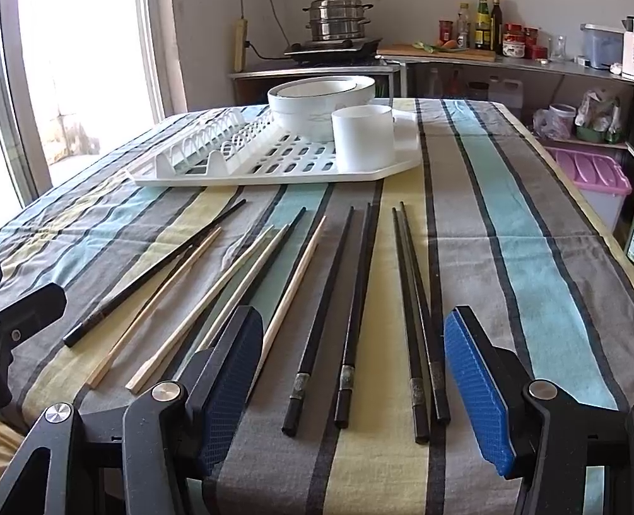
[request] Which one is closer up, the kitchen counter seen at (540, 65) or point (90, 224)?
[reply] point (90, 224)
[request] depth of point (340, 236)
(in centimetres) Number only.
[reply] 33.0
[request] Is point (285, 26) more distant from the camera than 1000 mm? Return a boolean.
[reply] True
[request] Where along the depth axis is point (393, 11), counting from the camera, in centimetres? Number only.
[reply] 152.0
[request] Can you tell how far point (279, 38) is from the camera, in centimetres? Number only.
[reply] 173.5
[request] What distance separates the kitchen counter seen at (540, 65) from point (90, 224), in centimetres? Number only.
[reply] 143.8
